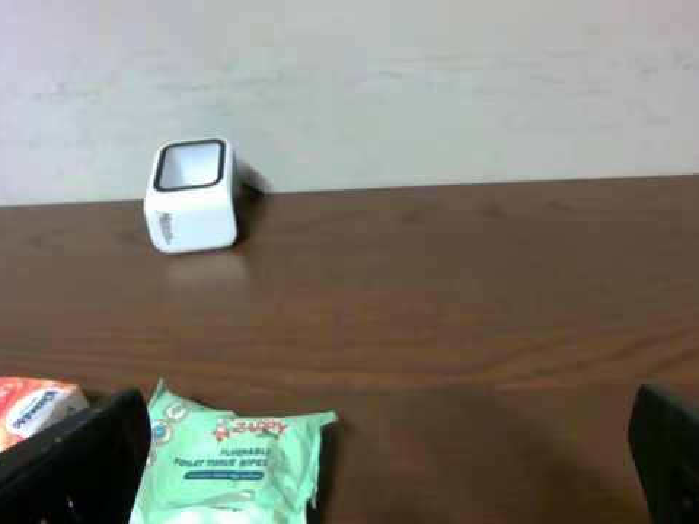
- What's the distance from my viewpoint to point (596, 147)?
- Point (596, 147) sits 0.553 m from the camera.
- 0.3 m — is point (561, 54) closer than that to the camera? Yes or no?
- No.
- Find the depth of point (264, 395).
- The z-distance from the camera to point (264, 395) is 0.323 m.
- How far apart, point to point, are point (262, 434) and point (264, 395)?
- Measured point to point, point (262, 434) and point (264, 395) are 0.066 m apart.
